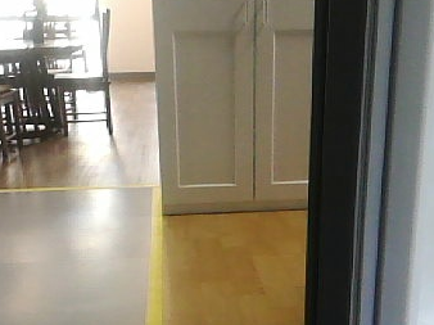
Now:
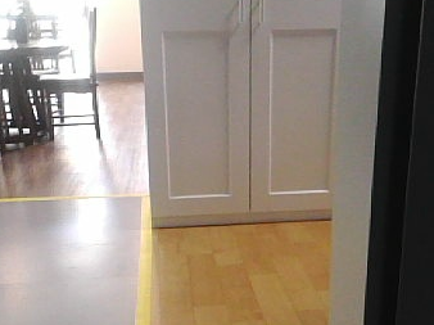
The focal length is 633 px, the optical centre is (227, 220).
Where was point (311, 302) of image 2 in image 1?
hidden
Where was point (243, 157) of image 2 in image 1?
[247, 149]
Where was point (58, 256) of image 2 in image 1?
[75, 239]
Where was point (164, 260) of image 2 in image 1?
[174, 243]
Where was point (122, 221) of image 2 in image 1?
[134, 209]
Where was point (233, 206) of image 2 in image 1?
[238, 194]
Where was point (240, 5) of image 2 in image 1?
[245, 7]
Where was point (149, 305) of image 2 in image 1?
[160, 281]
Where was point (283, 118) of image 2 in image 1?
[285, 113]
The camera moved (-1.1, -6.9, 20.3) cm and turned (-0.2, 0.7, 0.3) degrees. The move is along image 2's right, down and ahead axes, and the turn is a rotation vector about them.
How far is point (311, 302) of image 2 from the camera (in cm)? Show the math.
In image 1: hidden, so can't triangulate
Depth ≈ 221.6 cm
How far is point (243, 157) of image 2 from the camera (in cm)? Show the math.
In image 1: (247, 149)
Lens distortion: small
Corrected for the turn = (247, 149) rotated by (0.2, -0.7, -0.3) degrees = (239, 147)
Parallax in y = 147 - 157 = -10 px
Pixels from centre = 147 - 220 = -73 px
Depth = (focal length × move down - pixels from centre × move ahead) / parallax = (633 × (-6.9) - (-73) × 20.3) / (-10) = (-4367.7 - (-1481.9)) / (-10) = -2885.8 / (-10) = 288.6 cm
